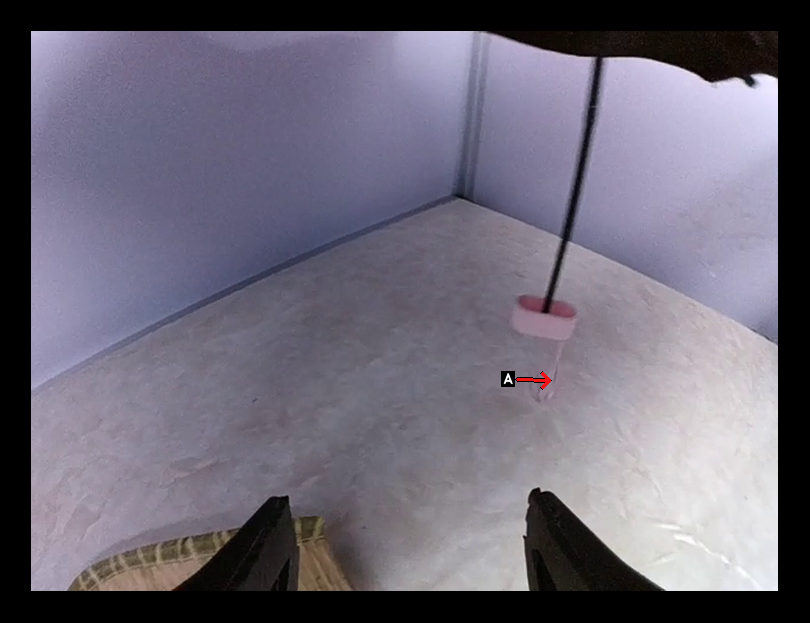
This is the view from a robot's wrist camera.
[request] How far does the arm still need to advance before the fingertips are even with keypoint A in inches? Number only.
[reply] 10.6
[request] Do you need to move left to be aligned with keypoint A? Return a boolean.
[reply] False
